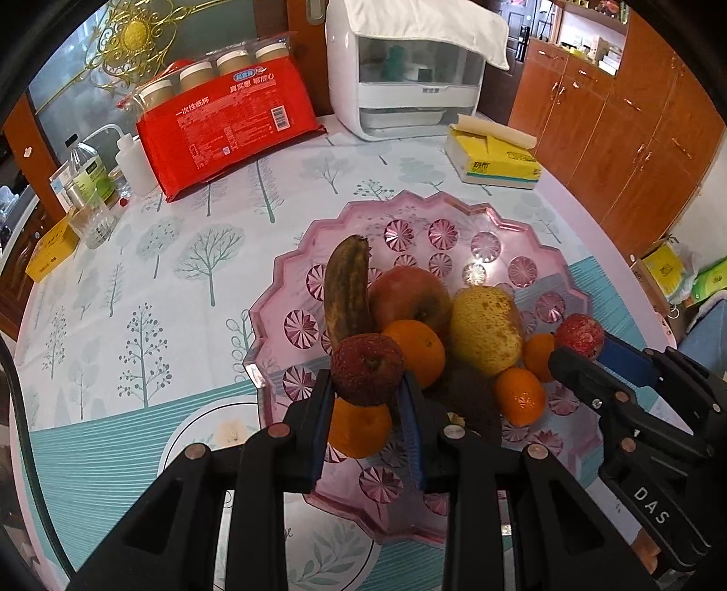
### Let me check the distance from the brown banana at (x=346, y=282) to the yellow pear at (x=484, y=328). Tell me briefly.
Just about 10.1 cm.

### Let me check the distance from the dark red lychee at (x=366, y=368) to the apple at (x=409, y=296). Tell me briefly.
Just about 10.1 cm.

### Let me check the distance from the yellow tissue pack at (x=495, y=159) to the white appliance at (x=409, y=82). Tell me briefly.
Just about 18.1 cm.

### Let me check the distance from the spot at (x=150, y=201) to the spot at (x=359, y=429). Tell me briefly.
Just about 50.9 cm.

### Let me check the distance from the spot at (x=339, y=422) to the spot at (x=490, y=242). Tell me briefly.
Just about 20.8 cm.

